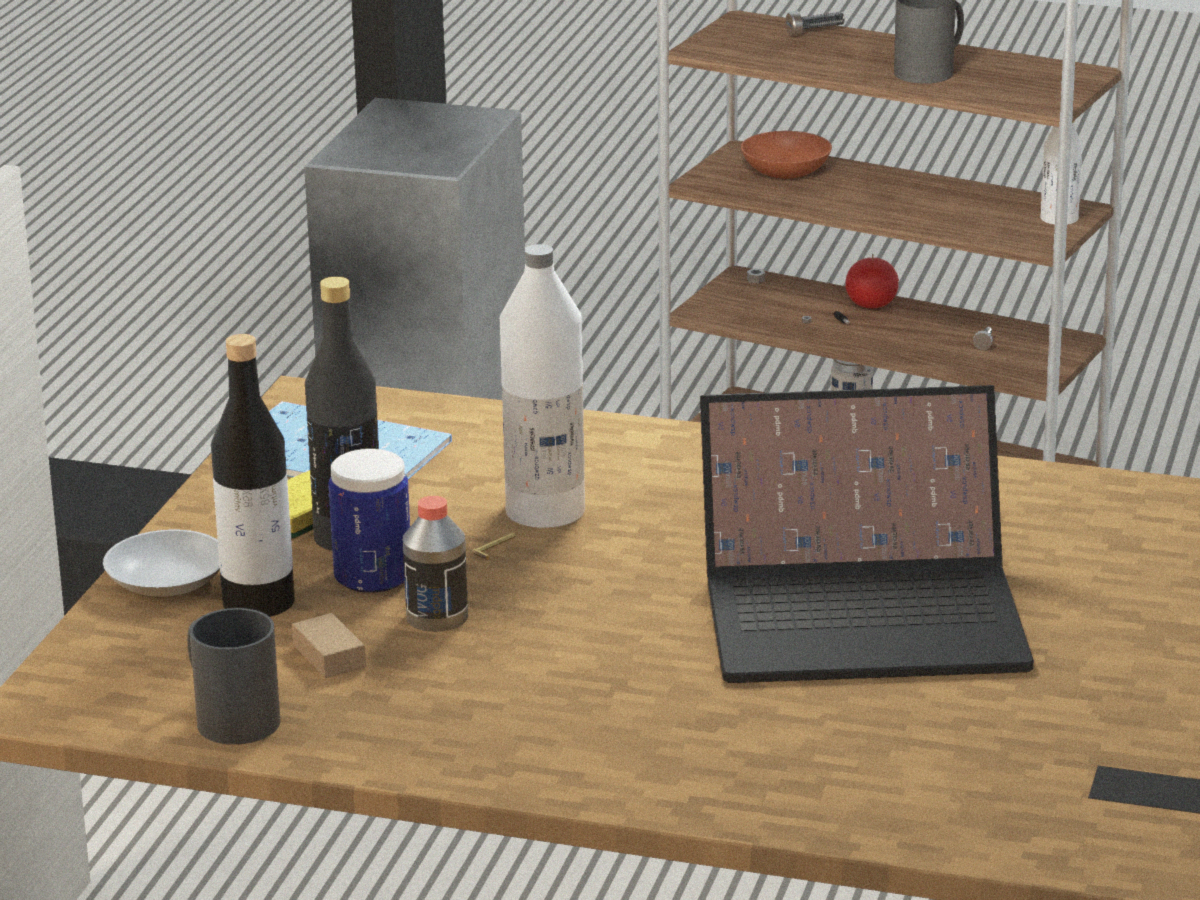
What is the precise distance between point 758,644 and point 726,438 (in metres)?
0.257

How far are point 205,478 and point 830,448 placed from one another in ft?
2.403

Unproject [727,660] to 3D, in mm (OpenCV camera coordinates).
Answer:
(128, 212, 3299)

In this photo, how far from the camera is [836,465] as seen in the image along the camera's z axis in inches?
136.79

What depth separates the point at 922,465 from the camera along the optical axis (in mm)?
3477

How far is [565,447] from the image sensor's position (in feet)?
11.674

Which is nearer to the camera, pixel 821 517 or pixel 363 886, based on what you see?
pixel 821 517

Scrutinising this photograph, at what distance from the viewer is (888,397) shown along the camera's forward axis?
348.2cm

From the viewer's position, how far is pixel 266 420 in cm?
334.6

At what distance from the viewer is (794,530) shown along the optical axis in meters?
3.468

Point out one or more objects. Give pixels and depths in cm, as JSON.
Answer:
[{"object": "box", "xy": [328, 645], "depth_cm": 331.0}]

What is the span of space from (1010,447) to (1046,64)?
2.074ft

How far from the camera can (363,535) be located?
11.247 feet

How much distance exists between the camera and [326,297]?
3444 millimetres

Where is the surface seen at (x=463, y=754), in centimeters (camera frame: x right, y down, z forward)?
(-13.2, 29.4, 316.7)

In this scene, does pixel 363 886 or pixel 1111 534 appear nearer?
pixel 1111 534

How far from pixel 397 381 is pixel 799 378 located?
81.6 centimetres

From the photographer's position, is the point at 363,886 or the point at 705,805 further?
the point at 363,886
